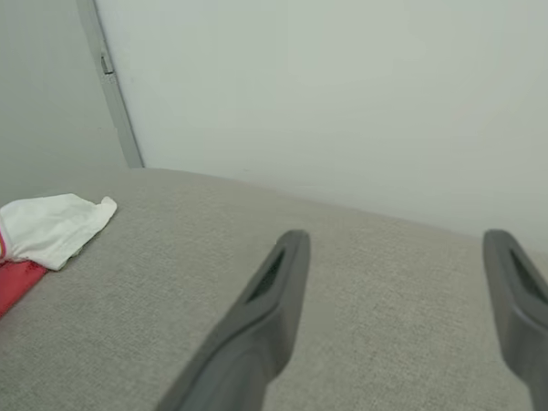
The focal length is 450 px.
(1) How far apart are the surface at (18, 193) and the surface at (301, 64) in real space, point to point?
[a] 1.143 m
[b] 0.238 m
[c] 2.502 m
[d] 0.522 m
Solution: d
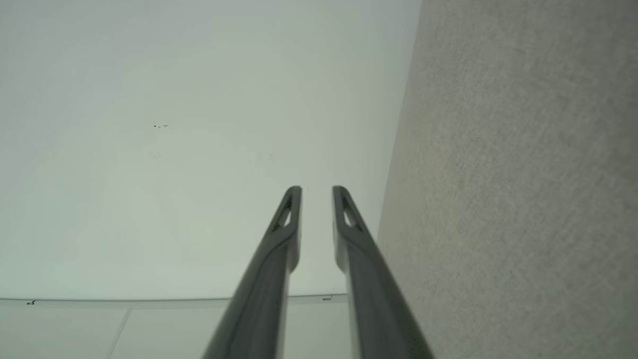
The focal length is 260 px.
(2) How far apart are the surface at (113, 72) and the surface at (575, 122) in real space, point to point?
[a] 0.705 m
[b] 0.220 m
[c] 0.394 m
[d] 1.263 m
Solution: a
